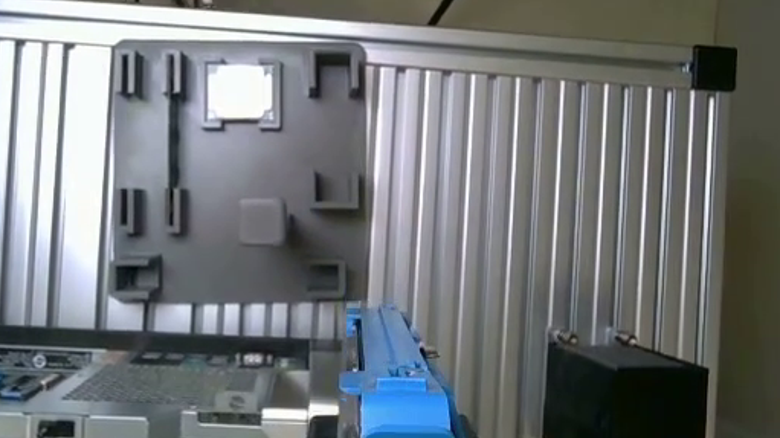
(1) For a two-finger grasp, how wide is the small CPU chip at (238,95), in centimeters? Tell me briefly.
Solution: 5.8 cm wide.
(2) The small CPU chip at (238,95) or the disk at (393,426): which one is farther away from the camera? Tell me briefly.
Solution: I'd go with the small CPU chip.
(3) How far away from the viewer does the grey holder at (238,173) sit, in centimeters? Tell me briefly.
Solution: The depth is 49.8 cm.
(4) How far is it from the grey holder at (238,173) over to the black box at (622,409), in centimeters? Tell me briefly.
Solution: Somewhere around 33.9 cm.
